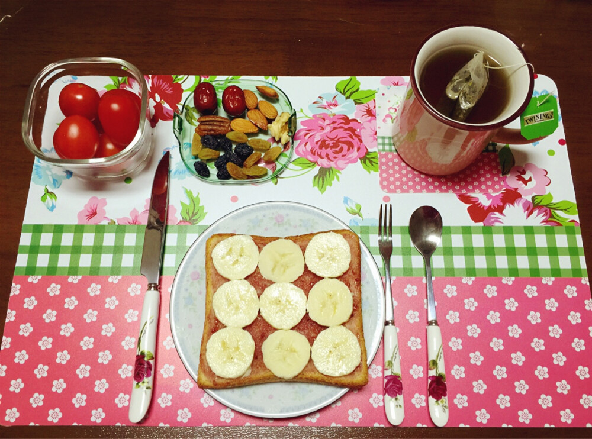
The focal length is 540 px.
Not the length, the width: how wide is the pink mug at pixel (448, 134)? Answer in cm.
roughly 10.0 cm
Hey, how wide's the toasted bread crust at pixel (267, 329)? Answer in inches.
About 4.9 in.
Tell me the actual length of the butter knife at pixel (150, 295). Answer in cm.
21.2 cm end to end.
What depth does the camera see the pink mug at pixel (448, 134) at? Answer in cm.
Approximately 39.4 cm.
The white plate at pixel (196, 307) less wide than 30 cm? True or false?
true
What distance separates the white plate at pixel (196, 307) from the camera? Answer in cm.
Maybe 42.3 cm.
